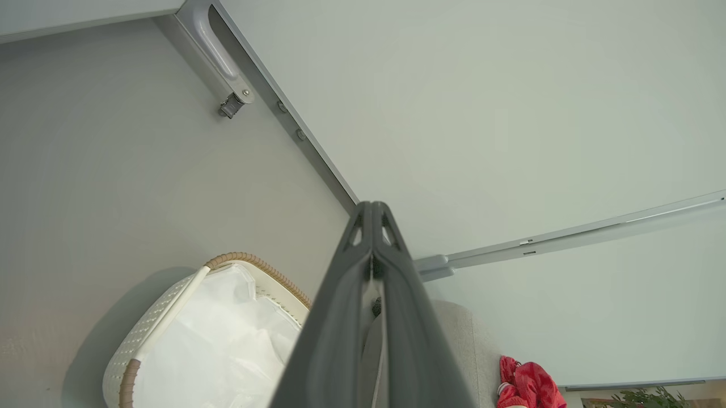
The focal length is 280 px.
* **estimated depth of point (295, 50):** 63 centimeters
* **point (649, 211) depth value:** 68 centimeters
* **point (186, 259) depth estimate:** 47 centimeters
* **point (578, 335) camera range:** 103 centimeters
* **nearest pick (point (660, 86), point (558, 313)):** point (660, 86)
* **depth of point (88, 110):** 41 centimeters
